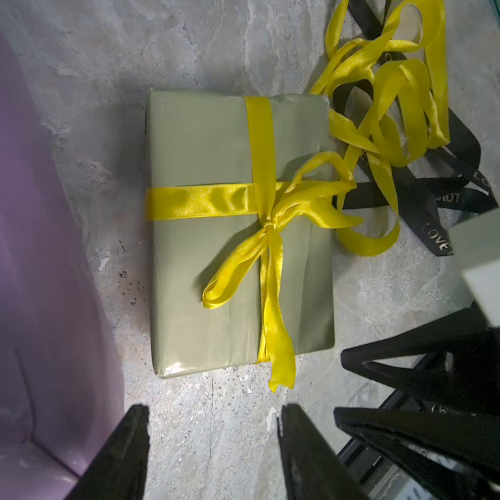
<question>If we only count the gripper's forward direction, how far is the olive-green box seen at [208, 260] from the fingertips?
a. 66 millimeters
b. 106 millimeters
c. 41 millimeters</question>
<answer>b. 106 millimeters</answer>
<question>Left/right offset of the olive-green box seen at [208, 260] with respect to the end effector?</question>
<answer>Left: 4 millimeters.</answer>
